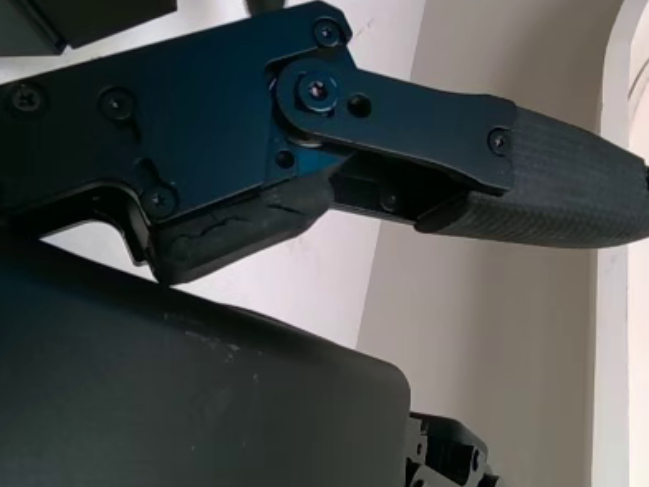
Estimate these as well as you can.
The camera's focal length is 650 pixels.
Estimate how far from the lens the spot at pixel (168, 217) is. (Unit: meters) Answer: 0.081 m.
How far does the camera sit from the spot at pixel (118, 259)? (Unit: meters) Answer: 0.325 m.
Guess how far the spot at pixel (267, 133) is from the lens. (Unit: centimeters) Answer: 8.7 cm.
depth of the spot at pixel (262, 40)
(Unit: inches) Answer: 3.5 in.
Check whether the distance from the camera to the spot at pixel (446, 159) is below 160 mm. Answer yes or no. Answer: Yes.
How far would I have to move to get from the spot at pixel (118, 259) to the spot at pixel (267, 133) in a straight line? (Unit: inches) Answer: 10.1 in.
